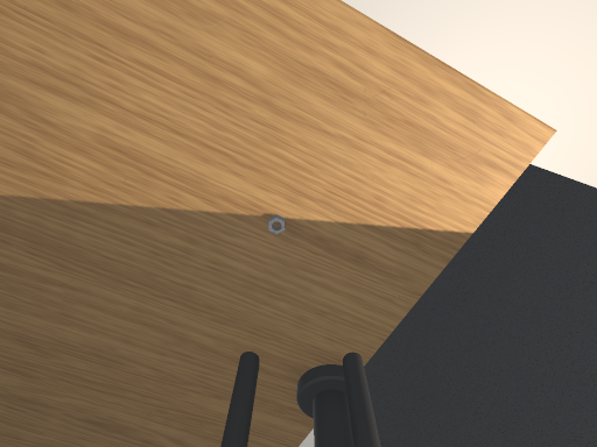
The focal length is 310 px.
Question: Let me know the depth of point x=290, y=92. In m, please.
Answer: Around 0.263 m.

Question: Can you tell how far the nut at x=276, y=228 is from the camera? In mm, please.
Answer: 314 mm or so.

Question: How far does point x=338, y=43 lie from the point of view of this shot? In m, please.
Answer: Around 0.248 m.

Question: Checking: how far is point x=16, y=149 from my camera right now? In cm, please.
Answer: Around 28.6 cm.

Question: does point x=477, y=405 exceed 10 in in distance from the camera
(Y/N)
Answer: Y

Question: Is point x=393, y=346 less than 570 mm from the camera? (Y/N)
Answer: N

